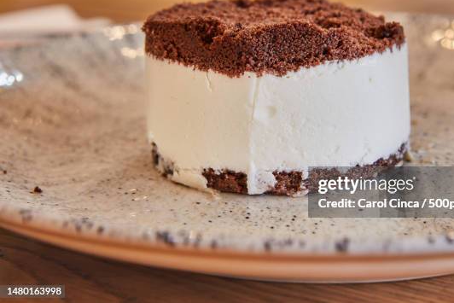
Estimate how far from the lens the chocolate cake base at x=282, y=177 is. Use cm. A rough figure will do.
32 centimeters
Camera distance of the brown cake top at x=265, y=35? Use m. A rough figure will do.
0.31 meters
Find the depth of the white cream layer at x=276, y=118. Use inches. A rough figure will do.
12 inches
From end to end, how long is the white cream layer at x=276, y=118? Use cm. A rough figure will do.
8 centimeters
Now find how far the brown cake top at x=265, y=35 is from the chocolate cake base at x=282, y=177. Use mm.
44 millimeters
